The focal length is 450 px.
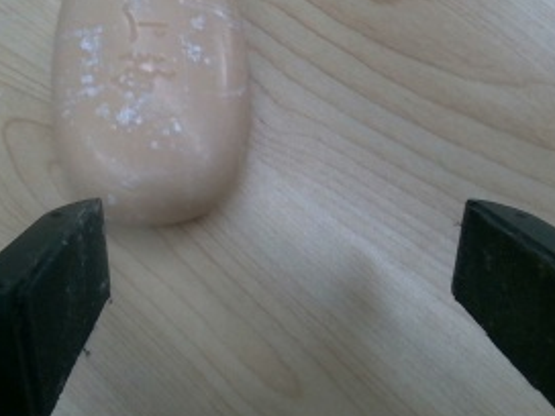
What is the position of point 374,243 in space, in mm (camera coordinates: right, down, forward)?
(30, 11, 140)

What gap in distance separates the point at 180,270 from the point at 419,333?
0.073 meters

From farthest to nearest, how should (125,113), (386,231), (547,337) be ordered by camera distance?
(386,231) → (125,113) → (547,337)

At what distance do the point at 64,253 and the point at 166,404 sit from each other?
0.070m

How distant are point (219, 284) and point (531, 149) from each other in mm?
110

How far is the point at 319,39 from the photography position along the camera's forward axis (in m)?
0.154

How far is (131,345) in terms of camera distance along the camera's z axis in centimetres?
12.8

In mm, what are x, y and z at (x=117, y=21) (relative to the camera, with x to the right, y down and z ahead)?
(-45, -53, 120)

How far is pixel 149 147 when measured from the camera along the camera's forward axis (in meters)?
0.114

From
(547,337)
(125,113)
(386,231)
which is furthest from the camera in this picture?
(386,231)

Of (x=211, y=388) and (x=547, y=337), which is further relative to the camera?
(x=211, y=388)

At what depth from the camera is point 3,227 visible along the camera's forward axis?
0.133 meters

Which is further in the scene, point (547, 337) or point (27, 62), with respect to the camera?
point (27, 62)

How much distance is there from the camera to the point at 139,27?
120 millimetres

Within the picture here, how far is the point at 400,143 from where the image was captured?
147 mm

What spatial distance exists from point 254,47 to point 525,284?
0.367 feet

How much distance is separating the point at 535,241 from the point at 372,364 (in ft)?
0.226

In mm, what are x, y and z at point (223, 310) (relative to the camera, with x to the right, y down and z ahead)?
(-16, 31, 132)

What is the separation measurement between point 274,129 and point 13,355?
10.3 cm

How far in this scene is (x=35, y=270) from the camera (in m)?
0.067

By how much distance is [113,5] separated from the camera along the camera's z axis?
0.399 feet

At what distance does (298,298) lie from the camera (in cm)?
13.4
